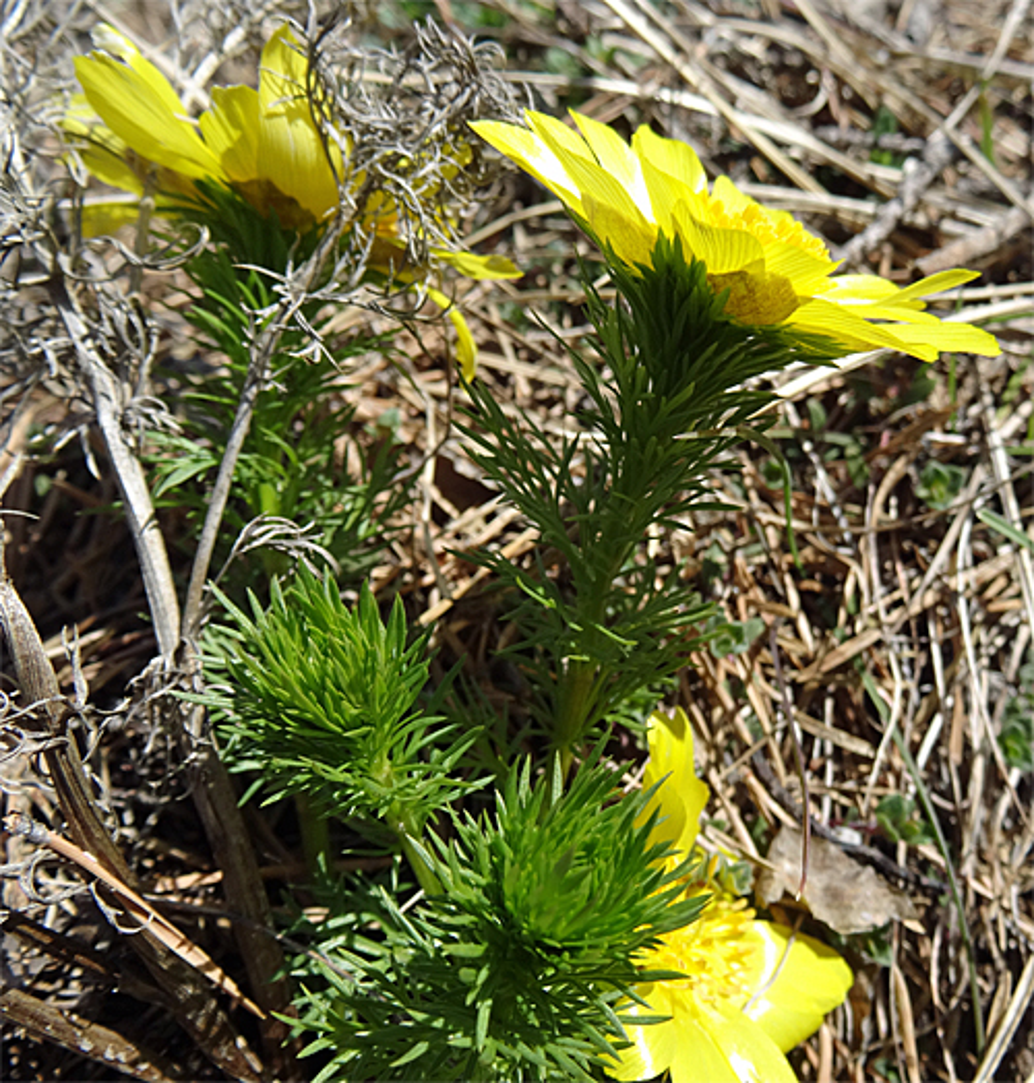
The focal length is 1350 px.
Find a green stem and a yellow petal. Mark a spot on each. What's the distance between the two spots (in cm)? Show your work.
Green stem: pixel (584, 670), depth ~ 16.4 cm
Yellow petal: pixel (294, 131), depth ~ 15.7 cm
Gap across the image ~ 7.2 cm
Depth gap = 16.4 - 15.7 = 0.7 cm
Total distance = sqrt(gap across the image**2 + depth gap**2) = sqrt(7.2**2 + 0.7**2) = 7.2 cm
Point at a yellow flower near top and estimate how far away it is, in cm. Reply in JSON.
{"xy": [726, 236], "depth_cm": 13.1}
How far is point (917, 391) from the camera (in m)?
0.216
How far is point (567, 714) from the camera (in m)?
0.168
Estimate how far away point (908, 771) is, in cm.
19.6
